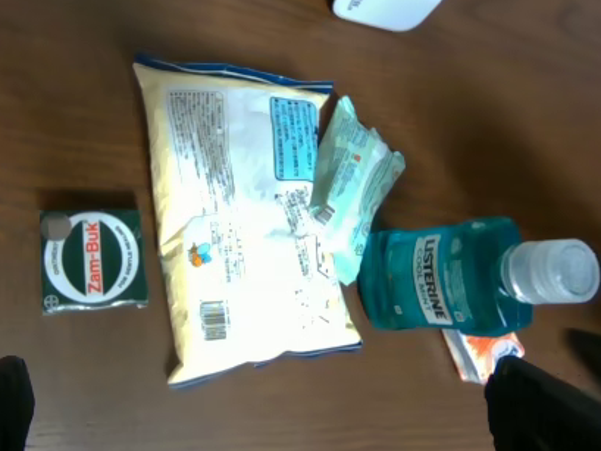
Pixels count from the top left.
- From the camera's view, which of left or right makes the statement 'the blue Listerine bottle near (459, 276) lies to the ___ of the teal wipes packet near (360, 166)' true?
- right
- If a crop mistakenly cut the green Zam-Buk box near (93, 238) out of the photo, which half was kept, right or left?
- right
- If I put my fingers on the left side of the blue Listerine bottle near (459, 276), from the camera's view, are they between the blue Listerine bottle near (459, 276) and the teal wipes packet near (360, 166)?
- yes
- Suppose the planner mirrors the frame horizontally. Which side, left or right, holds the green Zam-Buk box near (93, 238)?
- right
